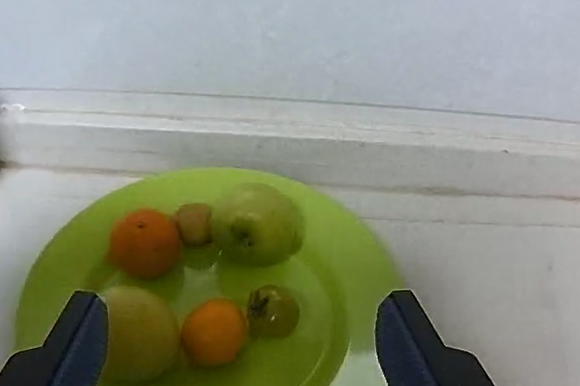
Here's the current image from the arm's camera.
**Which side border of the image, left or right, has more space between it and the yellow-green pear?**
right

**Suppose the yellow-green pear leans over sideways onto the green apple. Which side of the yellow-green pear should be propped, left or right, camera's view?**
right

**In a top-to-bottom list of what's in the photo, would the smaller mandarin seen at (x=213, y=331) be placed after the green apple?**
yes

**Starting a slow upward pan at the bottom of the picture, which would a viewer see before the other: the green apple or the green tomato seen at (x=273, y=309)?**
the green tomato

